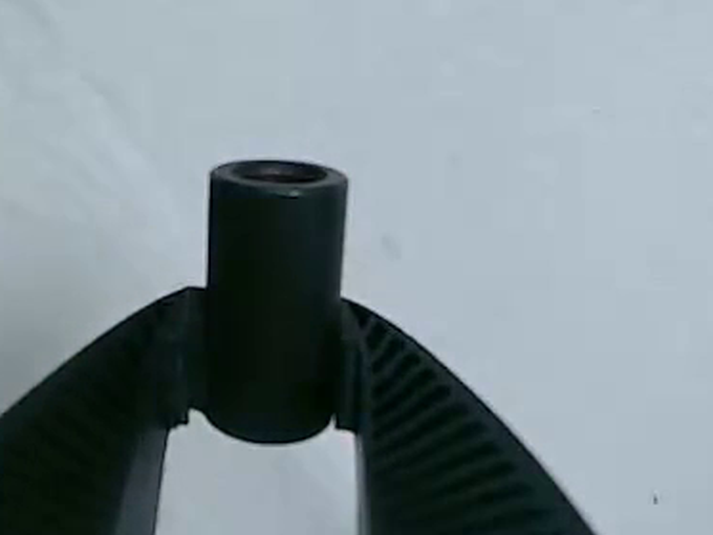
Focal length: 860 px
### Depth to the held sleeve seen at x=276, y=268, please.
(A) 269 millimetres
(B) 591 millimetres
(C) 123 millimetres
C

### How far is point x=639, y=360 from where the picture was taken?
(A) 243 millimetres
(B) 166 millimetres
(C) 357 millimetres
(D) 113 millimetres
A

### camera to point x=96, y=50 distance pls
(A) 495 millimetres
(B) 1922 millimetres
(C) 251 millimetres
(D) 976 millimetres
C

### Would you say point x=467, y=369 lies more than 100 millimetres from where the camera is?
(A) No
(B) Yes
B

### the camera and point x=29, y=220 more than 110 millimetres apart?
(A) Yes
(B) No
A

### Report the depth value at point x=104, y=216.
(A) 432 millimetres
(B) 249 millimetres
B

